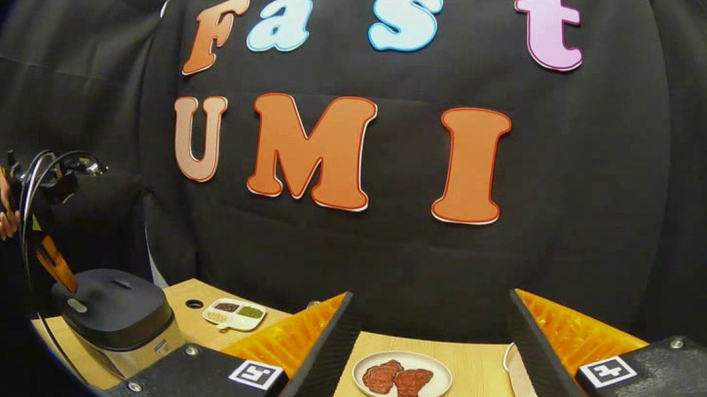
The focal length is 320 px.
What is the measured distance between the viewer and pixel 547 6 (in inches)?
22.58

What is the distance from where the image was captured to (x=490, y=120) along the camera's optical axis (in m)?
0.668

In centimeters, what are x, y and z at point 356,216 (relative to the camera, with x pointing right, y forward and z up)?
(0.8, 80.7, -5.3)

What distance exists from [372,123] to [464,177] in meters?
0.275

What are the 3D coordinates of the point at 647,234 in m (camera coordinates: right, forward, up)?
(0.755, 0.551, -0.153)

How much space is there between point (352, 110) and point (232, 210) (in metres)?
0.518

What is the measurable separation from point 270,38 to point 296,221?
2.049 ft

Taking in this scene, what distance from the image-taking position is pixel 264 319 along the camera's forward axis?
815 mm

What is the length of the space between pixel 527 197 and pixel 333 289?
1.942 ft

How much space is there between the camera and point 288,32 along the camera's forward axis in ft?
2.639

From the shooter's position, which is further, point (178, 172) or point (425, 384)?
point (178, 172)

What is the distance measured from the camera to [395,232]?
77.9 cm

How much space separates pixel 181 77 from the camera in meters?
0.971

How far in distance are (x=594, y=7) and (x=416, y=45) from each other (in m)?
0.572

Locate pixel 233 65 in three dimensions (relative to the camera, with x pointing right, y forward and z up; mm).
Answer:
(-420, 882, 459)

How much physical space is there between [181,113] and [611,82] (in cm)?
137.7

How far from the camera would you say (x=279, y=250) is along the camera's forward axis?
90.2 cm

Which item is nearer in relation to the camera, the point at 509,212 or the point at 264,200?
the point at 509,212

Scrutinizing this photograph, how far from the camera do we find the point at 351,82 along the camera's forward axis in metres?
0.765

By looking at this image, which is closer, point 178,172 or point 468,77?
point 468,77

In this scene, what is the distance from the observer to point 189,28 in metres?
0.927
